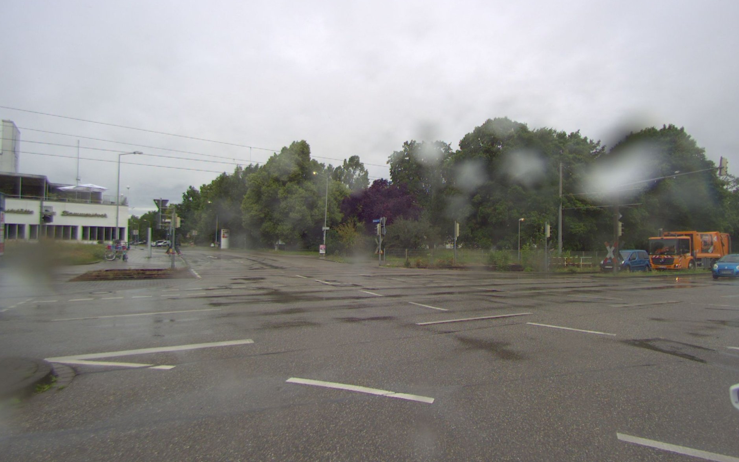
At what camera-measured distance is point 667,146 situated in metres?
61.5

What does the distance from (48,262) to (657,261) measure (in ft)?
139

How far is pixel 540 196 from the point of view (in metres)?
43.3

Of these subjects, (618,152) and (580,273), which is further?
(618,152)

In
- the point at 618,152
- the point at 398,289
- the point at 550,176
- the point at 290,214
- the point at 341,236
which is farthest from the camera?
the point at 618,152

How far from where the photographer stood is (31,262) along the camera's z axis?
69.5 feet

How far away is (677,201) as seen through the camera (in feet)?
190

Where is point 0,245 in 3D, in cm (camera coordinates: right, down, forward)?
(-1990, 78, 2106)

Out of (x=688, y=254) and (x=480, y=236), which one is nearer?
(x=688, y=254)

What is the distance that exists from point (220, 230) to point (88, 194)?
95.0 ft

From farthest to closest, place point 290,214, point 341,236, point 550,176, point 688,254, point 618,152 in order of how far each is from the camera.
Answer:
point 618,152 > point 290,214 > point 550,176 > point 341,236 > point 688,254

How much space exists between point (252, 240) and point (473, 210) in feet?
133

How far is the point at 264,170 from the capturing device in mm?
54371

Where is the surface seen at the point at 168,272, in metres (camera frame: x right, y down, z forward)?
(-9.59, 1.89, 18.52)

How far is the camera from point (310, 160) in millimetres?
58238

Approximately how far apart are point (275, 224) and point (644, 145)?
59.8 meters

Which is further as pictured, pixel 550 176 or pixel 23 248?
pixel 550 176

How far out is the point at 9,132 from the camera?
2265 inches

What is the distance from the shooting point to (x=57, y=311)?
41.0m

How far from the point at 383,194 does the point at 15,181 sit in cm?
4321

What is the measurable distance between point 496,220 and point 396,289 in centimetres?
4004

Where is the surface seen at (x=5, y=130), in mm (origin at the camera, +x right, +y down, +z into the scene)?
(-53278, -14204, 57290)

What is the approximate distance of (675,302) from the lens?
10234 millimetres
